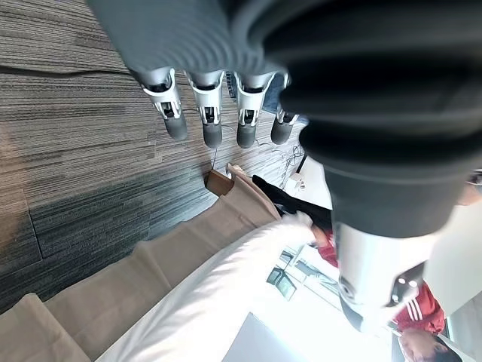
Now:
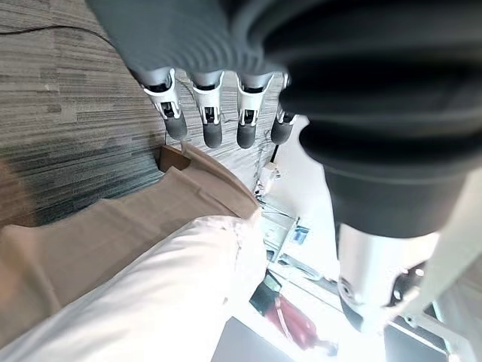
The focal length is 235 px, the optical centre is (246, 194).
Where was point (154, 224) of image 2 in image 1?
[213, 241]
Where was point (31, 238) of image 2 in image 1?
[148, 249]
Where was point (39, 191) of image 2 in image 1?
[135, 206]
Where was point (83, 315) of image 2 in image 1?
[183, 300]
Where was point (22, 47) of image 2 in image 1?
[141, 119]
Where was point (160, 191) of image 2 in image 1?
[215, 214]
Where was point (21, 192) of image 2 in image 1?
[126, 207]
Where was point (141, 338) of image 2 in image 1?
[211, 317]
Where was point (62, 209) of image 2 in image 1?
[145, 217]
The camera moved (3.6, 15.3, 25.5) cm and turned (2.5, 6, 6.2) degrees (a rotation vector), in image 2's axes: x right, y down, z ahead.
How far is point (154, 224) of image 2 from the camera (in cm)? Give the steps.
Same point in image 1: (213, 241)
Lens distortion: small
With the camera's turn undone = (213, 241) rotated by (-2.5, -6, -6.2) degrees = (193, 258)
Disparity in x = 193 − 154 = 39 px
Pixels from centre = 193 − 246 = -53 px
Depth = (focal length × move right − pixels from centre × move ahead) ÷ disparity = (235 × 3.6 − (-53) × 25.5) ÷ 39 = (846 − (-1351.5)) ÷ 39 = 2197.5 ÷ 39 = 56.3 cm
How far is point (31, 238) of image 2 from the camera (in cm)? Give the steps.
Same point in image 1: (148, 249)
Lens distortion: small
With the camera's turn undone = (148, 249) rotated by (-2.5, -6, -6.2) degrees = (124, 275)
Disparity in x = 124 − 31 = 93 px
Pixels from centre = 124 − 246 = -122 px
Depth = (focal length × move right − pixels from centre × move ahead) ÷ disparity = (235 × 3.6 − (-122) × 25.5) ÷ 93 = (846 − (-3111)) ÷ 93 = 3957 ÷ 93 = 42.5 cm
